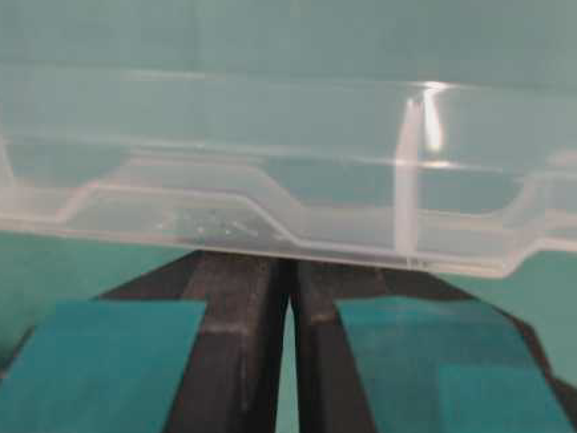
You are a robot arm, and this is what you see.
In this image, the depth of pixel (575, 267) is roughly 0.345 m.
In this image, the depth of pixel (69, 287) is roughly 0.334 m.
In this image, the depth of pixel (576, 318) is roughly 0.357 m.
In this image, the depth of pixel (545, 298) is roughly 0.352 m.
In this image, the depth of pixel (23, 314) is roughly 0.340 m.
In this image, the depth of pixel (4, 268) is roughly 0.329 m.
